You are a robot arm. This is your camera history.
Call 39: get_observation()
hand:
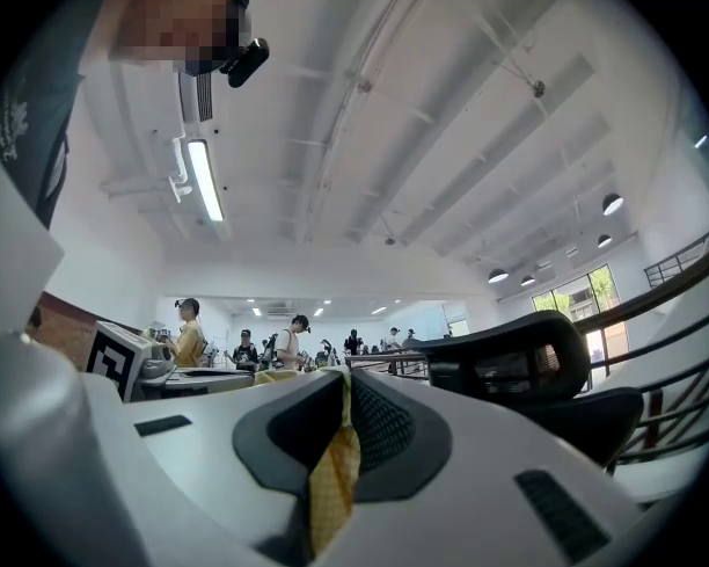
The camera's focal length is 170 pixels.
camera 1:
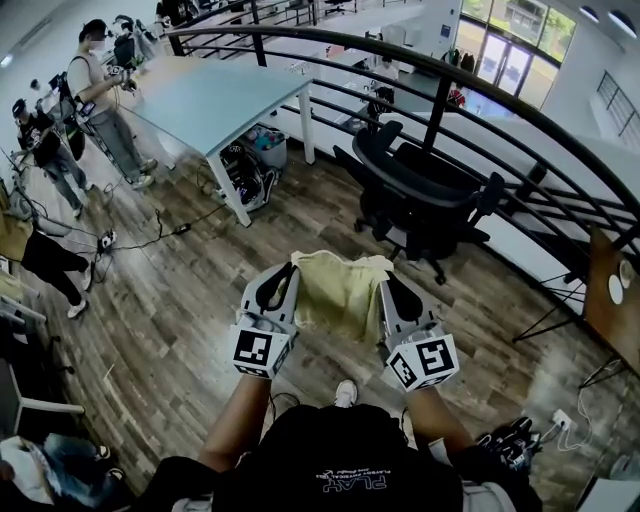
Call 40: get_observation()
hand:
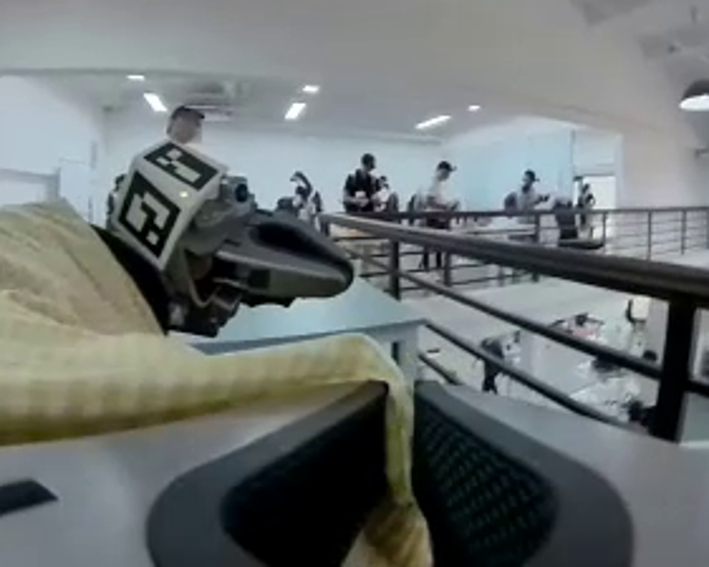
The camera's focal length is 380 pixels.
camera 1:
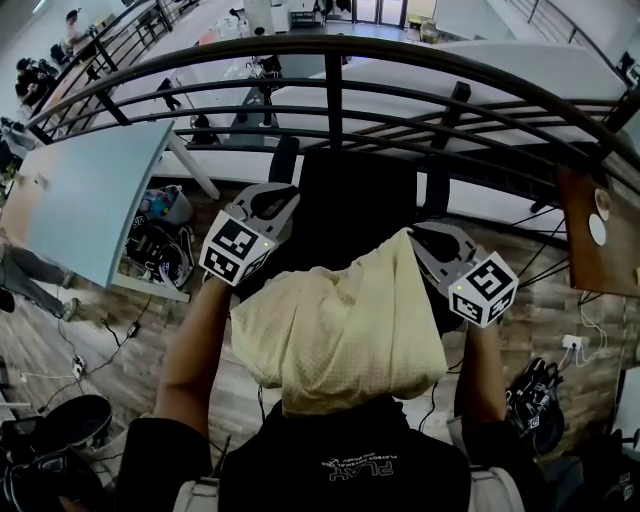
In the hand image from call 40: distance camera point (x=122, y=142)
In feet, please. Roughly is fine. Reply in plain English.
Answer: Close to 19ft.
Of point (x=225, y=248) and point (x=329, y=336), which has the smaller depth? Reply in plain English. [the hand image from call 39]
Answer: Point (x=225, y=248) is closer to the camera.
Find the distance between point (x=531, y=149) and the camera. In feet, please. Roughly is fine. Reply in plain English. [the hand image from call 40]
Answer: Maybe 17ft.
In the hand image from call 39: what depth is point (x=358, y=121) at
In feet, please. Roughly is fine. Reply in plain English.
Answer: I'd say 6ft.
